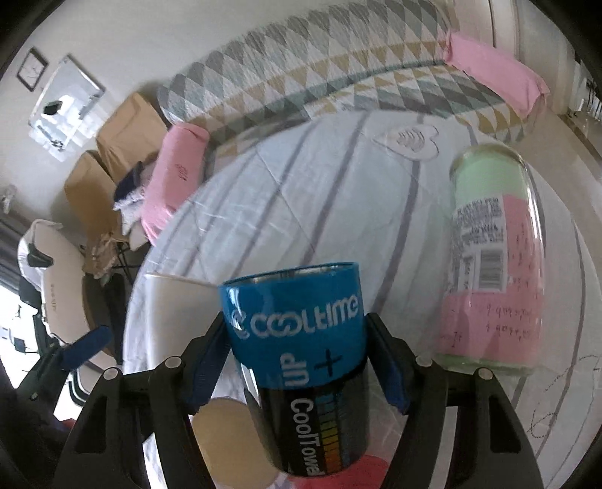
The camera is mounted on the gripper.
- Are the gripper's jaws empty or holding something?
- They are holding a blue and black can.
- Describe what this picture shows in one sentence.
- A black gripper holds a blue and black can over a round table with a striped cover, where a pink and green can also sits, with a patterned sofa in the background.
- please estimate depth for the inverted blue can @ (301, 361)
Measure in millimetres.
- 72 mm from the camera.
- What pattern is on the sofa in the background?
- Grey, white and beige triangles
